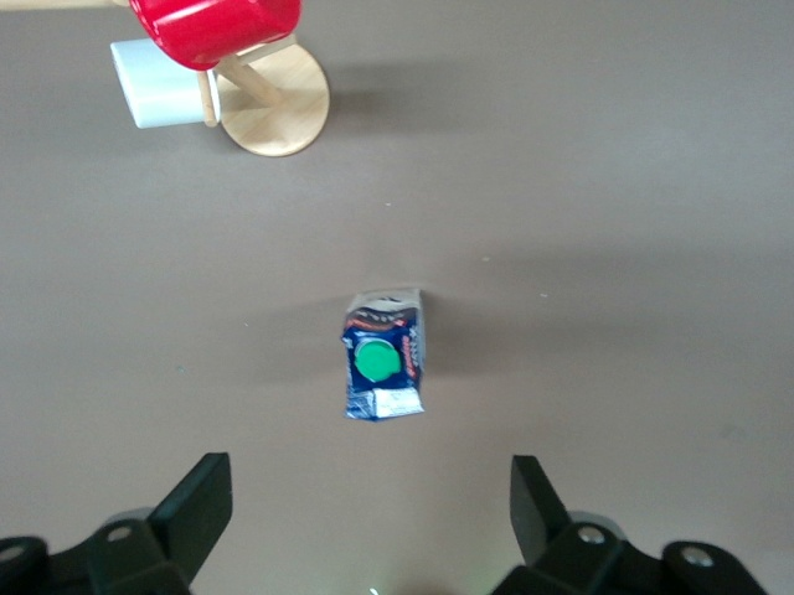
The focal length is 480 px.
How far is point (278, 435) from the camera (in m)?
0.621
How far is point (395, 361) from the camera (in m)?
0.389
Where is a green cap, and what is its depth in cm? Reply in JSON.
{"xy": [376, 356], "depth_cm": 39.1}
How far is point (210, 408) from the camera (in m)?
0.615
